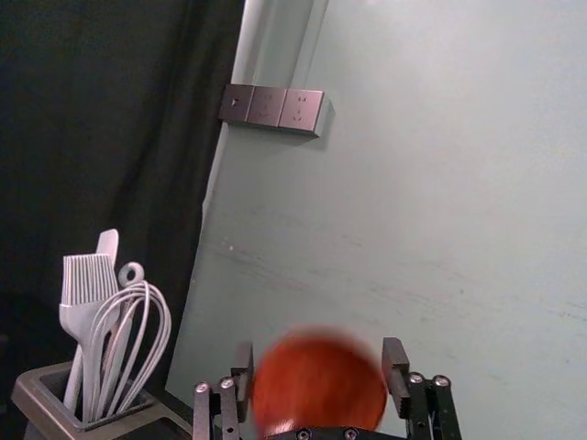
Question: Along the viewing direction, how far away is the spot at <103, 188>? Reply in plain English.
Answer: The spot at <103, 188> appears at a camera distance of 76.0 cm.

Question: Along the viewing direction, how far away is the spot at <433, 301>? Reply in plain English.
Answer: The spot at <433, 301> appears at a camera distance of 64.5 cm.

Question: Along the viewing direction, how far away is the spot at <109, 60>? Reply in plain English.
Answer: The spot at <109, 60> appears at a camera distance of 70.8 cm.

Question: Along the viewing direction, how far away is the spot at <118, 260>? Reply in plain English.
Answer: The spot at <118, 260> appears at a camera distance of 81.5 cm.

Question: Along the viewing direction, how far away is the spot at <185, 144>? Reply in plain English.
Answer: The spot at <185, 144> appears at a camera distance of 84.0 cm.

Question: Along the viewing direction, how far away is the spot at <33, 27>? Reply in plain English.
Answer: The spot at <33, 27> appears at a camera distance of 62.6 cm.

